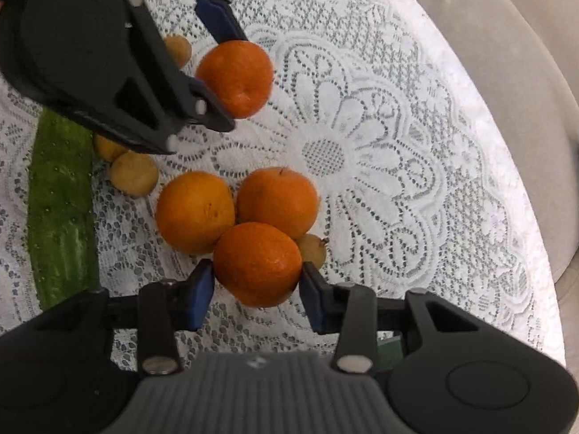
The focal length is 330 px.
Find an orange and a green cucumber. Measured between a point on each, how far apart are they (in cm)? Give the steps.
Orange: pixel (256, 260), depth ≈ 13.2 cm
Green cucumber: pixel (59, 217), depth ≈ 14.0 cm
Offset across the image ≈ 9.7 cm
Depth offset = 14.0 - 13.2 = 0.8 cm
Distance = √(offset across the image² + depth offset²) = √(9.7² + 0.8²) = 9.7 cm
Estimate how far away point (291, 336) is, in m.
0.19
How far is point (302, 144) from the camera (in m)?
0.23
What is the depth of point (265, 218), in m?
0.17
